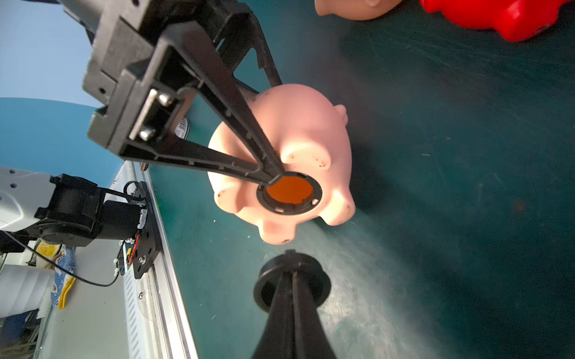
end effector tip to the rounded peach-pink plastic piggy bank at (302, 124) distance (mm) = 85
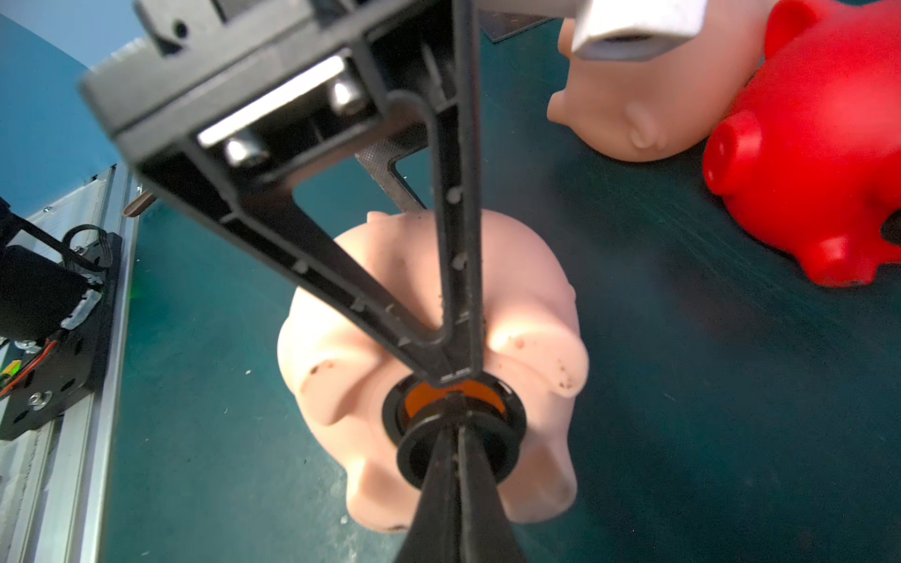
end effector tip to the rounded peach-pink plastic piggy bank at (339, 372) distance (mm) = 39
